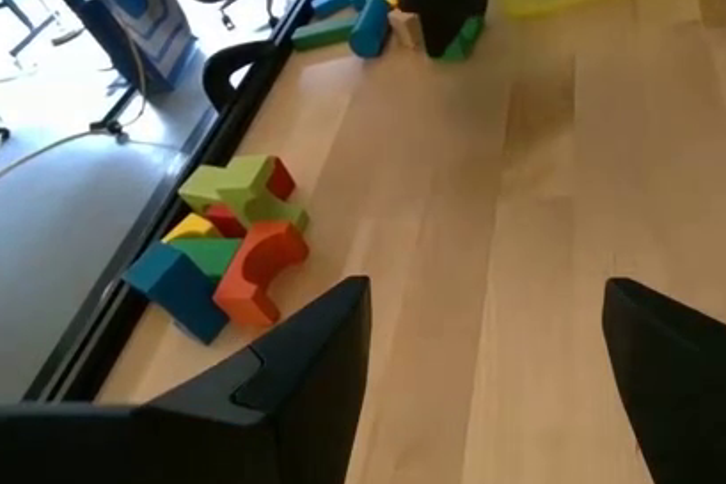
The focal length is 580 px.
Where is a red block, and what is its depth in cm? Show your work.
Pixel: (276, 249)
Endpoints: (238, 322), (288, 222)
Size in pixels = sqrt((288 - 238)**2 + (322 - 222)**2) = 112 px
Real size ~ 6.8 cm
Distance from the camera = focal length * real size / size in pixels = 580 * 6.8 / 112 = 35.2 cm
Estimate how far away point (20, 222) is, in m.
2.34
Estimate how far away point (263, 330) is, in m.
0.35
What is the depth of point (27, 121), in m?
3.04
